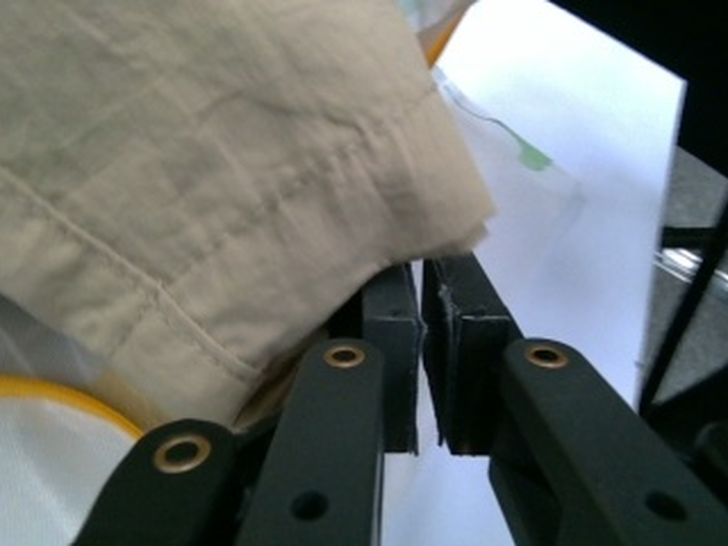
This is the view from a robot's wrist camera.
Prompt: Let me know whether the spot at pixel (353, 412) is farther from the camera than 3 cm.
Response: yep

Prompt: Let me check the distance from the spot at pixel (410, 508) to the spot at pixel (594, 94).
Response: around 22.5 cm

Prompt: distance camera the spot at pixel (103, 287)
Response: around 10.7 cm

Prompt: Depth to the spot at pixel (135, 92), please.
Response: around 10.1 cm

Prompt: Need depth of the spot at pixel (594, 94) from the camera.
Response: around 25.7 cm

